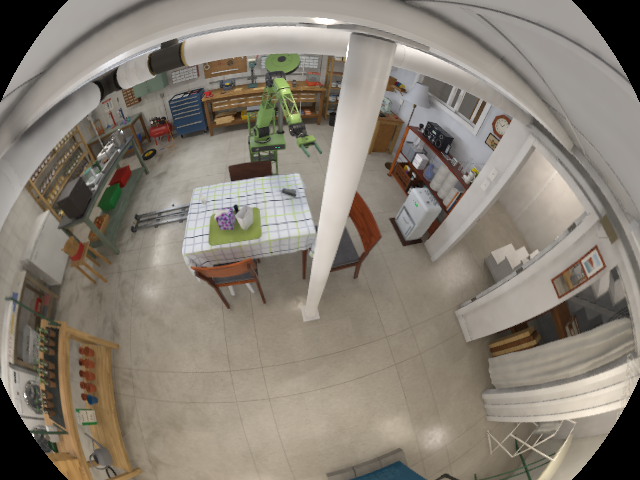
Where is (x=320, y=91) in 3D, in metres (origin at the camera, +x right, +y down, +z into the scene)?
(0.010, -2.938, 3.435)

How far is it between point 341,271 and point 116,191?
3621 mm

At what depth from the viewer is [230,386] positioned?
4.730 ft

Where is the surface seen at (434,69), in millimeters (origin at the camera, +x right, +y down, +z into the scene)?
(469, -698, 566)

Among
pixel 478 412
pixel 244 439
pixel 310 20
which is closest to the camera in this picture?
pixel 310 20

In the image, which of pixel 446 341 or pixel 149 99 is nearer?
pixel 446 341

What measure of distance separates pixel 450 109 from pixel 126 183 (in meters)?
5.193

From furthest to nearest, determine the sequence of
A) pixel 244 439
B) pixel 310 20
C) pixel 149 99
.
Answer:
1. pixel 149 99
2. pixel 244 439
3. pixel 310 20

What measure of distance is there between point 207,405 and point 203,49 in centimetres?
236.4

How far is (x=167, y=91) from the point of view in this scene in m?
2.802

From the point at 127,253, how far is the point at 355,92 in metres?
3.157

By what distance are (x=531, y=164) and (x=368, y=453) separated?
5.339 metres

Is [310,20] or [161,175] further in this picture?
[161,175]

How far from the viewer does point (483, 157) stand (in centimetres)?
184.2

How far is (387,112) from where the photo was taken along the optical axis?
3.161 meters

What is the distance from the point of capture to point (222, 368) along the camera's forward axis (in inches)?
60.01

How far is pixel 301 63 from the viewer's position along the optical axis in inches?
124.96

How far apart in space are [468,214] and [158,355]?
3467 millimetres

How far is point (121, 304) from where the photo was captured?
1.614 m

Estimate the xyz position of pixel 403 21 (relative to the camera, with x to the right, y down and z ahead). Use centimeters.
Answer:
(13.5, -35.4, 18.6)

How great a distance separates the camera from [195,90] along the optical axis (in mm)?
2998

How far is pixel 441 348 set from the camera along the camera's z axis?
179.8 cm

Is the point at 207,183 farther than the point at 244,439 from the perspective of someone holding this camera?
Yes
